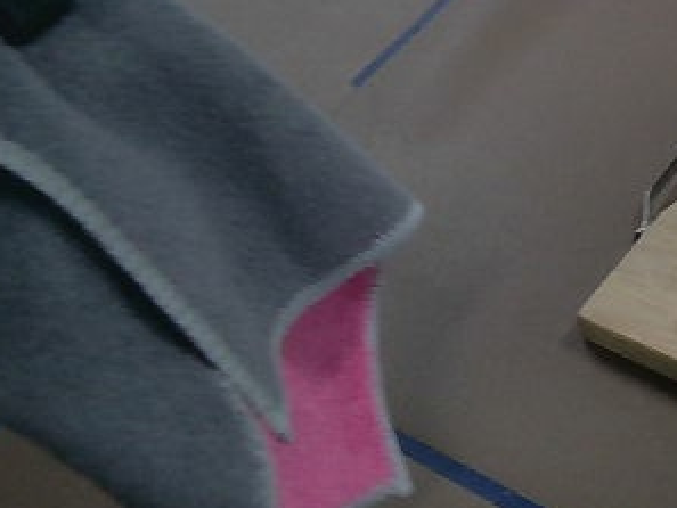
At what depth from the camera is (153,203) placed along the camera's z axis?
0.30 metres

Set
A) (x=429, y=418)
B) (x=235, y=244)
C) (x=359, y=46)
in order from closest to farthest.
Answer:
(x=235, y=244), (x=429, y=418), (x=359, y=46)

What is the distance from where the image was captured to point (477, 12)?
73.0 cm

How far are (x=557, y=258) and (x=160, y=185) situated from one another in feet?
0.96

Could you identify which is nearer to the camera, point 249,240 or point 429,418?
point 249,240

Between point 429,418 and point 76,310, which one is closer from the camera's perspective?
point 76,310

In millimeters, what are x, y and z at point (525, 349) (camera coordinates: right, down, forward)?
(91, 47, 510)

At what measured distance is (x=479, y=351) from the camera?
0.52m

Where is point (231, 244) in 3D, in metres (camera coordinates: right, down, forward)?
(-0.030, -0.002, 0.310)

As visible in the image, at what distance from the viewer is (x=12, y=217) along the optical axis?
0.29 meters

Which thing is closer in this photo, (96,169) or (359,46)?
(96,169)

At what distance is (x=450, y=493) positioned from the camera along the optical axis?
1.534 ft

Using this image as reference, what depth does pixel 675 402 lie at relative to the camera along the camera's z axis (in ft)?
1.51

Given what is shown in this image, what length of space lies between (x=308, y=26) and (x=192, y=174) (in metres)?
0.49

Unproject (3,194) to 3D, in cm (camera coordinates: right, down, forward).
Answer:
(-8.5, -1.5, 28.8)

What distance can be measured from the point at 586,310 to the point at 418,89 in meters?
0.24

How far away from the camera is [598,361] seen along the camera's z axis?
1.612 ft

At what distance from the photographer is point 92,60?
1.022 ft

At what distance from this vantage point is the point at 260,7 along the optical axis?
82.4cm

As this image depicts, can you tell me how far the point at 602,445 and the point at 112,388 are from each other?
0.26 metres

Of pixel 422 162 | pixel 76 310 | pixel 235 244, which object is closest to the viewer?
pixel 76 310

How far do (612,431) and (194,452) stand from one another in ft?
0.80
